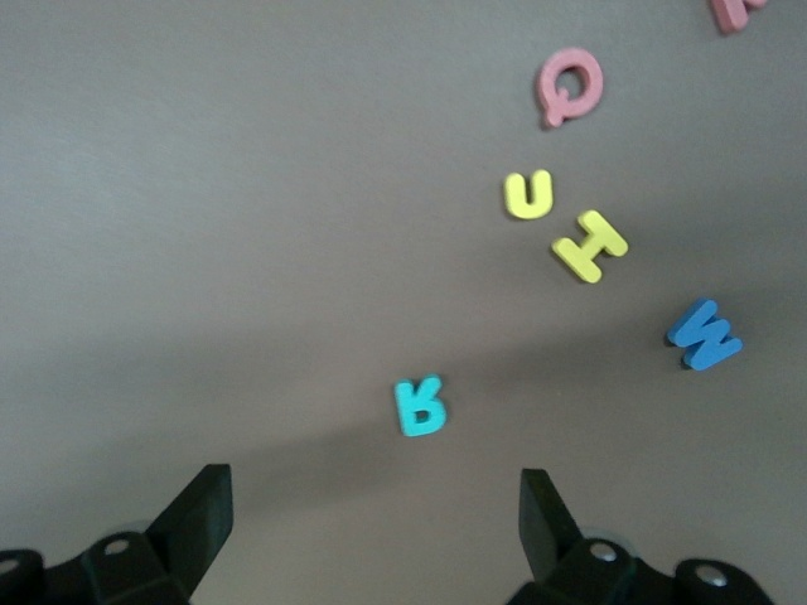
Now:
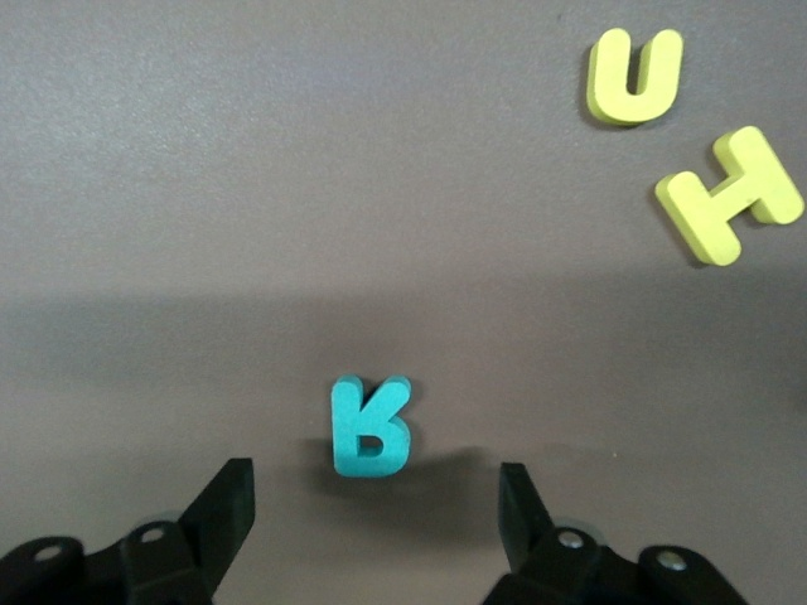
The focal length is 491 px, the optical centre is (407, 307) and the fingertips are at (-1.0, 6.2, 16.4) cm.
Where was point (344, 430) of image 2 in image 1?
[405, 410]
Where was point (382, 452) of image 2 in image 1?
[430, 418]
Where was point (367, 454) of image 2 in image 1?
[421, 421]
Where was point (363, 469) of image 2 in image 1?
[419, 430]
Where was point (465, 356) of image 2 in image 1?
[467, 355]
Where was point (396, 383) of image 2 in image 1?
[431, 378]
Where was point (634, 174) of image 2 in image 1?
[539, 241]
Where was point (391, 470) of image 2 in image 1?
[436, 428]
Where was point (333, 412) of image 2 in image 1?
[397, 401]
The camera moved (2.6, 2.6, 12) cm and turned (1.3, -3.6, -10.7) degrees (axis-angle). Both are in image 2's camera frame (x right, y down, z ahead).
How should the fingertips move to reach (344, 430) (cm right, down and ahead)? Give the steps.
Same point in image 1: (405, 410)
Lens distortion: small
With the camera's turn undone = (405, 410) rotated by (-1.3, 3.6, 10.7) degrees = (416, 422)
Shift in x = 416 - 344 = 72 px
Pixels from centre = 416 - 407 = 9 px
Depth = (focal length * move right - pixels from centre * move ahead) / shift = (491 * 2.6 - 9 * 12) / 72 = (1276.6 - 108) / 72 = 1168.6 / 72 = 16.2 cm
Right of the camera = (x - centre x) * depth / focal length = (344 - 407) * 16.2 / 491 = -2.1 cm
Down from the camera = (y - centre y) * depth / focal length = (430 - 307) * 16.2 / 491 = 4.1 cm
From the fingertips = (right, down, depth) - fingertips = (-2.1, 4.1, 16.2) - (-1.0, 6.2, 16.4) = (-1.1, -2.1, -0.2) cm
Would the fingertips close on that exact spot? no
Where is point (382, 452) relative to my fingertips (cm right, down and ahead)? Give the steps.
Same point in image 1: (430, 418)
Lens distortion: small
With the camera's turn undone = (430, 418) rotated by (-1.3, 3.6, 10.7) degrees = (439, 435)
Shift in x = 439 - 382 = 57 px
Pixels from centre = 439 - 407 = 32 px
Depth = (focal length * move right - pixels from centre * move ahead) / shift = (491 * 2.6 - 32 * 12) / 57 = (1276.6 - 384) / 57 = 892.6 / 57 = 15.7 cm
Right of the camera = (x - centre x) * depth / focal length = (382 - 407) * 15.7 / 491 = -0.8 cm
Down from the camera = (y - centre y) * depth / focal length = (452 - 307) * 15.7 / 491 = 4.6 cm
From the fingertips = (right, down, depth) - fingertips = (-0.8, 4.6, 15.7) - (-1.0, 6.2, 16.4) = (0.2, -1.6, -0.7) cm
Would the fingertips close on that exact spot? maybe
